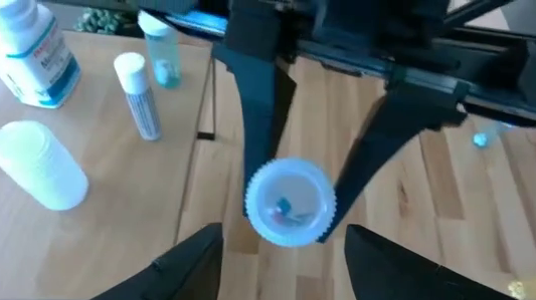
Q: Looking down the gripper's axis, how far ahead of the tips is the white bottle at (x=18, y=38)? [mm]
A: The white bottle at (x=18, y=38): 138mm.
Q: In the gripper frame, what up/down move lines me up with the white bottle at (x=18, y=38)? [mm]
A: Shift 73mm up.
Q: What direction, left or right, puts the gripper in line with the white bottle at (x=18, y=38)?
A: Looks like left.
